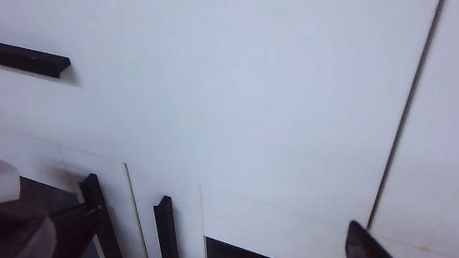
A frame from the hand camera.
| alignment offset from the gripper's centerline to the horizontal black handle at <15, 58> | left 5.9 in, down 1.8 in |
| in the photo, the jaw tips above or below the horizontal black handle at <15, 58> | below |
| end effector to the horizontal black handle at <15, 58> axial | 6.8 in |
